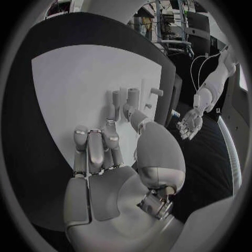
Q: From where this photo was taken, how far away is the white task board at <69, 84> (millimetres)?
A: 78 millimetres
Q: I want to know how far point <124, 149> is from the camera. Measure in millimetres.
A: 241 millimetres
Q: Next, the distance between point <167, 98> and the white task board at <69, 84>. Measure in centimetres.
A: 58.8 centimetres
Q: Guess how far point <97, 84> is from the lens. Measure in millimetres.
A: 110 millimetres
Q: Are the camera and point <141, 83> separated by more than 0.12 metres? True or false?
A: True
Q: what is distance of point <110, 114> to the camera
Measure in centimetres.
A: 14.9 centimetres
